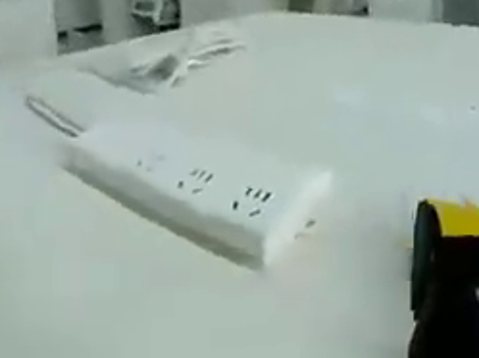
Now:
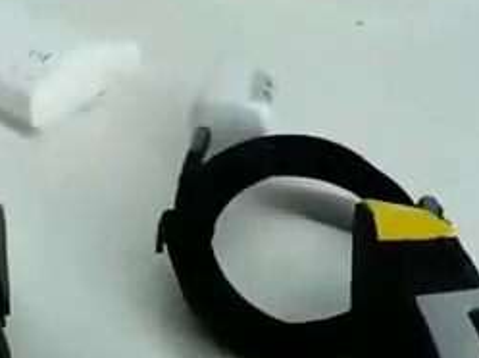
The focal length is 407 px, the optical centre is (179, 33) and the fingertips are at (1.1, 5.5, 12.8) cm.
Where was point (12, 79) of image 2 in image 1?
[238, 219]
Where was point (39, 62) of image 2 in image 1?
[260, 201]
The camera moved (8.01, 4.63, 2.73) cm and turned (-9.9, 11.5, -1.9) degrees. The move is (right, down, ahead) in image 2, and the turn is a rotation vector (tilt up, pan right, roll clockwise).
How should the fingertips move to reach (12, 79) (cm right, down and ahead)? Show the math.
Same point in image 1: (238, 219)
Lens distortion: too large to triangulate
Depth by eye ≈ 22.0 cm
Right of the camera ≈ -9.7 cm
Down from the camera ≈ 2.7 cm
From the fingertips = (right, down, depth) − fingertips = (-9.7, 2.7, 22.0) − (1.1, 5.5, 12.8) = (-10.8, -2.8, 9.2) cm
Is that point where the fingertips would close? no
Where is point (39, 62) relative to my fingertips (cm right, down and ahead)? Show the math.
Same point in image 1: (260, 201)
Lens distortion: too large to triangulate
Depth by eye ≈ 22.3 cm
Right of the camera ≈ -8.0 cm
Down from the camera ≈ 1.7 cm
From the fingertips = (right, down, depth) − fingertips = (-8.0, 1.7, 22.3) − (1.1, 5.5, 12.8) = (-9.1, -3.8, 9.5) cm
Is that point where the fingertips would close? no
